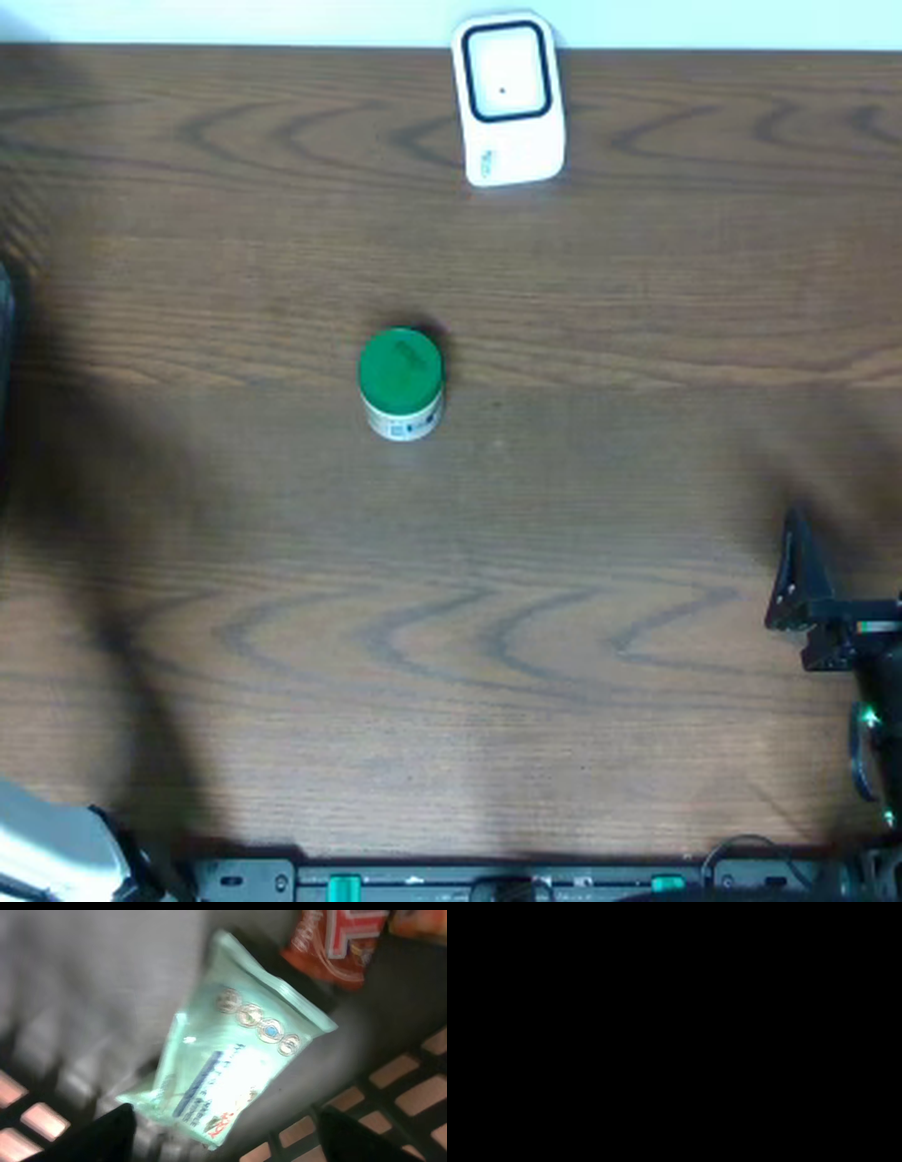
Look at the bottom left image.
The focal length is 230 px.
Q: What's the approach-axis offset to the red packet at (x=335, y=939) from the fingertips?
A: 61 mm along the approach axis.
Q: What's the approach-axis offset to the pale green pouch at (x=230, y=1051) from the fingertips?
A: 45 mm along the approach axis.
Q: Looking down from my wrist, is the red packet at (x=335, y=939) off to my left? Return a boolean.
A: False
